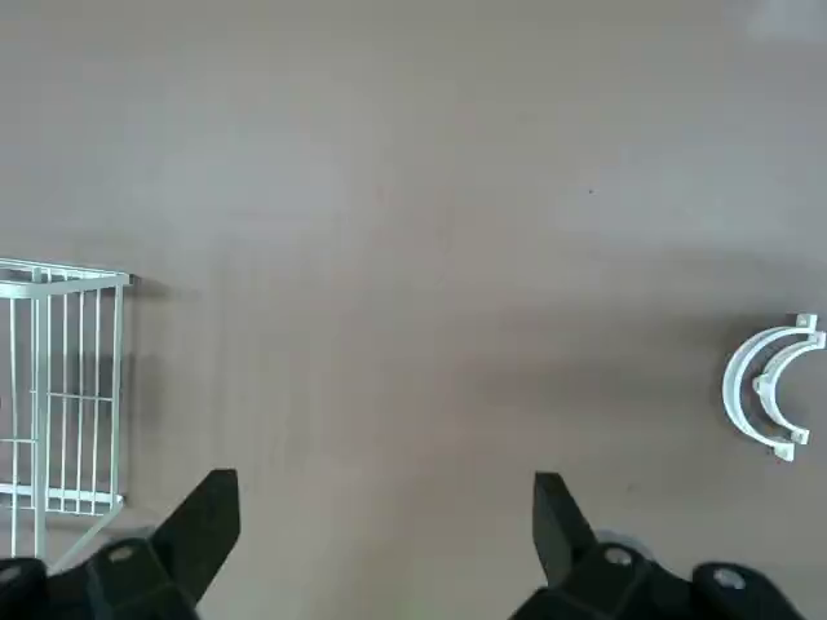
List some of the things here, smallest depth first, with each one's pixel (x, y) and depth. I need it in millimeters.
white wire rack: [61, 371]; 635 mm
white curved plastic part: [765, 385]; 642 mm
white curved plastic part: [734, 373]; 650 mm

